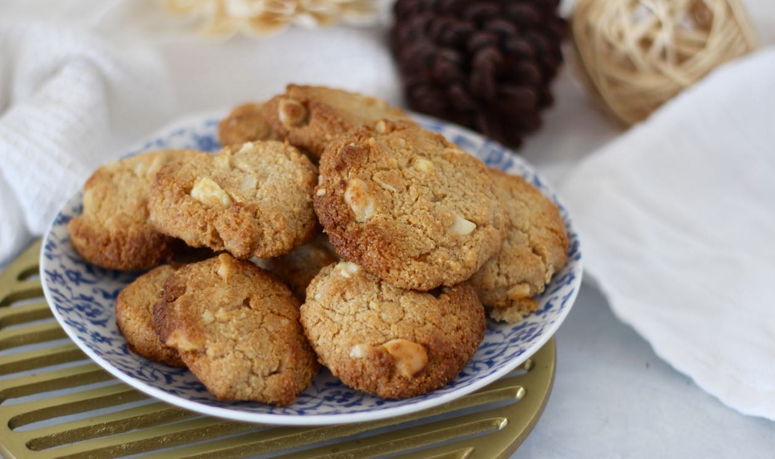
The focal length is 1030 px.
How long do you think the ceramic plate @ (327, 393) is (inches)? 7.5 inches
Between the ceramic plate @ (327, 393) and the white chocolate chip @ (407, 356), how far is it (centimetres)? 3.6 centimetres
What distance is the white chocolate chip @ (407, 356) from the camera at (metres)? 0.347 metres
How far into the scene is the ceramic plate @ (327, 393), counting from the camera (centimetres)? 36.4 centimetres
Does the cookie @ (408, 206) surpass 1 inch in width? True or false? true
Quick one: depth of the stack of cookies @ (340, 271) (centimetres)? 37.0 centimetres
